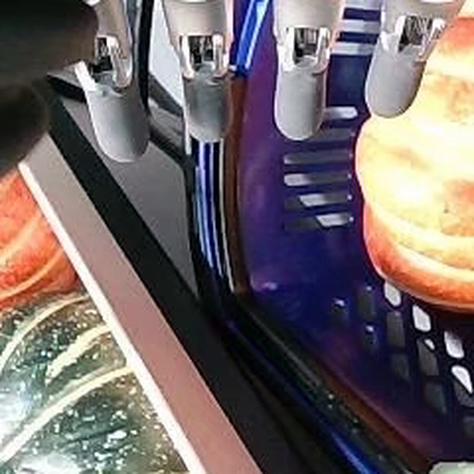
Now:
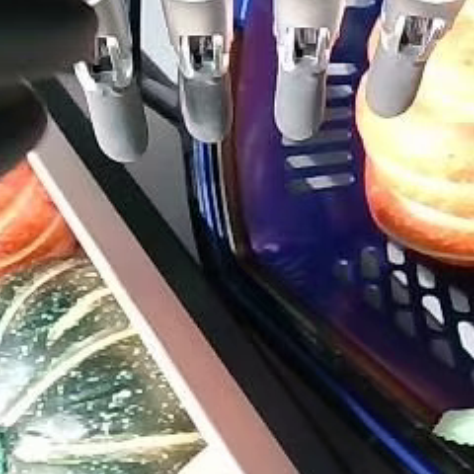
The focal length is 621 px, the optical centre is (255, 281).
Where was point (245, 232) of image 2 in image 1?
[245, 268]
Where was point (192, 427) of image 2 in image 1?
[184, 469]
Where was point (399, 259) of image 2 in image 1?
[396, 300]
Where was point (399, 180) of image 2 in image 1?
[396, 230]
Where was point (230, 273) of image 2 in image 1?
[228, 310]
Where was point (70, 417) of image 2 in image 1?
[64, 456]
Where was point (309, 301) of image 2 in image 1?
[305, 341]
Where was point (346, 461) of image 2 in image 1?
out of view
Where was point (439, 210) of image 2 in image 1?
[434, 259]
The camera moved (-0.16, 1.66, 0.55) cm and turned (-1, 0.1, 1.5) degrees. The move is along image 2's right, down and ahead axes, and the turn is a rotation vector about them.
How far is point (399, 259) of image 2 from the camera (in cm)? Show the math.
Same point in image 1: (396, 300)
Lens distortion: small
With the camera's turn undone = (396, 300) rotated by (1, -0.1, -1.5) degrees = (395, 285)
Parallax in y = 285 - 259 = 26 px
Pixels from centre = 285 - 281 = 4 px
Depth = (focal length * move down - pixels from centre * move ahead) / parallax = (621 * 1.66 - 4 * 0.55) / 26 = (1030.86 - 2.2) / 26 = 1028.66 / 26 = 39.6 cm
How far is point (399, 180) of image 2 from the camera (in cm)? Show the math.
Same point in image 1: (396, 230)
Lens distortion: small
With the camera's turn undone = (396, 230) rotated by (1, -0.1, -1.5) degrees = (394, 215)
Parallax in y = 215 - 180 = 35 px
Pixels from centre = 215 - 281 = -66 px
Depth = (focal length * move down - pixels from centre * move ahead) / parallax = (621 * 1.66 - (-66) * 0.55) / 35 = (1030.86 - (-36.3)) / 35 = 1067.16 / 35 = 30.5 cm
